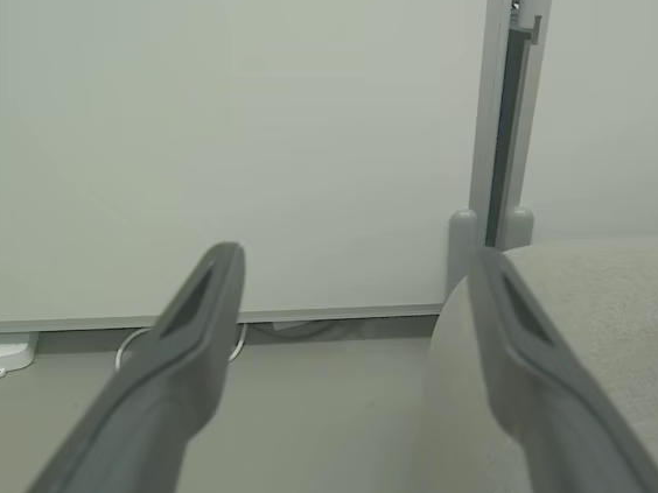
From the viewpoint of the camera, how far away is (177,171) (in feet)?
2.526

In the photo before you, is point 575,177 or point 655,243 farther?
point 575,177

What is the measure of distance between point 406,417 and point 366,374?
0.103 m

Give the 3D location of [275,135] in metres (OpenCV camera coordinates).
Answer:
(-0.070, -0.146, 0.746)

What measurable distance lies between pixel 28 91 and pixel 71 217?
176mm

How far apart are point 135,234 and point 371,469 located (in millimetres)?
451

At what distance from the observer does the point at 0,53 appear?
69.0cm

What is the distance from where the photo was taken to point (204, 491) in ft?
2.329

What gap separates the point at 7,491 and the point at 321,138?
0.583 metres

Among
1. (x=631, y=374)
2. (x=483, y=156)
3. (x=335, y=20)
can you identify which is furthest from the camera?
(x=483, y=156)

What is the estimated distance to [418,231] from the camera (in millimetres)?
821

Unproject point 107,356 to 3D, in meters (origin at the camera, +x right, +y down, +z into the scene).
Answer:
(-0.354, 0.175, 0.934)

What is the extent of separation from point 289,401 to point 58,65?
535 millimetres

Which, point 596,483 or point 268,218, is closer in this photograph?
point 596,483

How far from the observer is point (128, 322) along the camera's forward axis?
89.0 centimetres

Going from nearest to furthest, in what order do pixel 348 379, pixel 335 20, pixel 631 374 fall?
1. pixel 631 374
2. pixel 335 20
3. pixel 348 379

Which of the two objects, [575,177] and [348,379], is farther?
[348,379]

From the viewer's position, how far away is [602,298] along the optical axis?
410 millimetres

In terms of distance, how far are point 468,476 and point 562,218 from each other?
53.9 cm

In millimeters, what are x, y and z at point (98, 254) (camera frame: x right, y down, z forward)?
(-329, 11, 831)

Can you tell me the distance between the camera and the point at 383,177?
2.553 ft

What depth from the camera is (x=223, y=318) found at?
0.094 metres

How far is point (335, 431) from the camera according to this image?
78.1 centimetres
